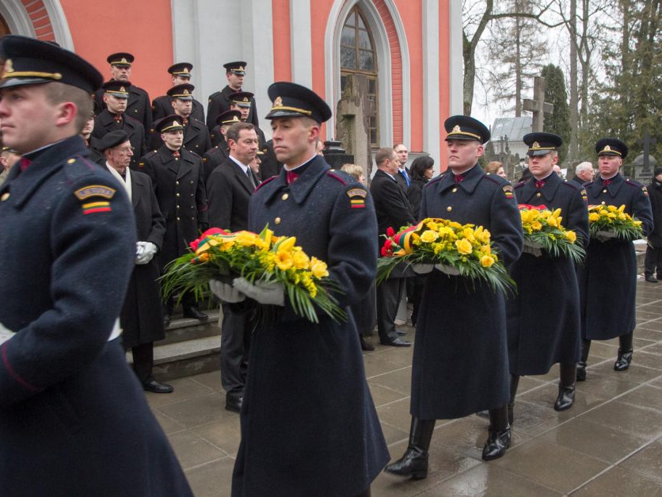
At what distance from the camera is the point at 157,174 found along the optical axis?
20.7ft

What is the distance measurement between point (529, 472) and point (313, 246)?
2272mm

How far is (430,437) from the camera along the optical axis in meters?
4.00

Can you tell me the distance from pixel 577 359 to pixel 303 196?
10.8 feet

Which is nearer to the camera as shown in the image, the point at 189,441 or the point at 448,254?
the point at 448,254

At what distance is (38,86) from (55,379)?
0.87 m

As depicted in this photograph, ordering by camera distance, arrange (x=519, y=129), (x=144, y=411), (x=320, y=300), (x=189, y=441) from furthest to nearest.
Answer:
(x=519, y=129), (x=189, y=441), (x=320, y=300), (x=144, y=411)

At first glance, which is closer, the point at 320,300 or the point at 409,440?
the point at 320,300

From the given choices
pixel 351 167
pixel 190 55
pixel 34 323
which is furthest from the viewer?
pixel 190 55

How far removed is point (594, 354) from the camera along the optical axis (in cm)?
701

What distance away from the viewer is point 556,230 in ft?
16.0

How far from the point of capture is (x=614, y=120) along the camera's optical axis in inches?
1033

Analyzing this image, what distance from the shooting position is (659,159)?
25.6 m

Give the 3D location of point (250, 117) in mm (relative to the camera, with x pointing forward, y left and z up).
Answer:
(9060, 1141, 1855)

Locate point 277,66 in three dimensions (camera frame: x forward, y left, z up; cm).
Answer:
(1221, 102, 347)

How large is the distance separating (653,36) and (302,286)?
28.5m

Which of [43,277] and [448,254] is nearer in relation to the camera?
[43,277]

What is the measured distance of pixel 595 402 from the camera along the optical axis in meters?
5.41

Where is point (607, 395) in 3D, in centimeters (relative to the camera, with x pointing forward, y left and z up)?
(560, -245, -129)

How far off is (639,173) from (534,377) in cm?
1797

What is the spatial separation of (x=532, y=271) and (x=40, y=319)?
409cm

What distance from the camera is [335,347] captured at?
9.50 feet

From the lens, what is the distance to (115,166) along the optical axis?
17.3 feet
